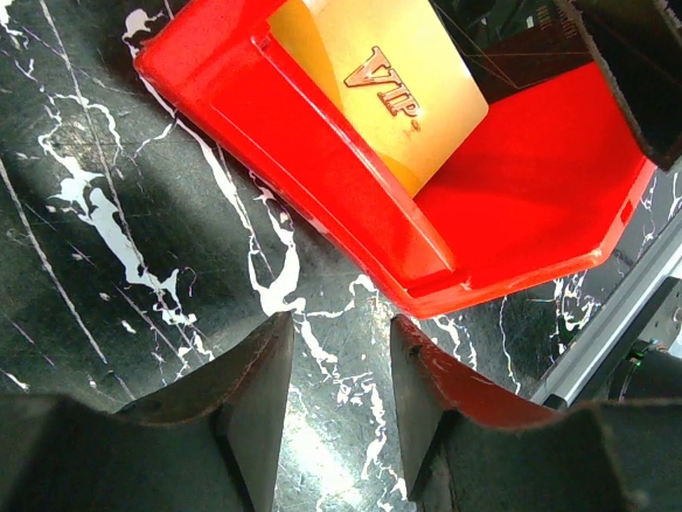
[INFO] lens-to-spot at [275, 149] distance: 4.3in.
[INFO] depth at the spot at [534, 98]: 6.7in.
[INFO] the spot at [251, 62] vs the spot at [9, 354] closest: The spot at [251, 62].
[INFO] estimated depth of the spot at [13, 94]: 4.2in.
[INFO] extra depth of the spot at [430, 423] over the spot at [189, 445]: 0.9in.
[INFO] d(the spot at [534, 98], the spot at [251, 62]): 4.7in.
